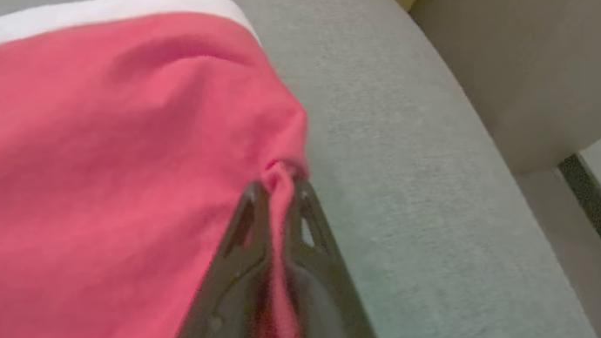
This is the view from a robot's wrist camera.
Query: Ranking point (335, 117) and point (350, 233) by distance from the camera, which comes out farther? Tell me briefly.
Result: point (335, 117)
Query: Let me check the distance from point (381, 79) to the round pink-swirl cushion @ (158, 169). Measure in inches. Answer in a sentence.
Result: I can't find the round pink-swirl cushion in this picture.
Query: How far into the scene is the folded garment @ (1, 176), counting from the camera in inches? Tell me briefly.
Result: 5.8 in, roughly.
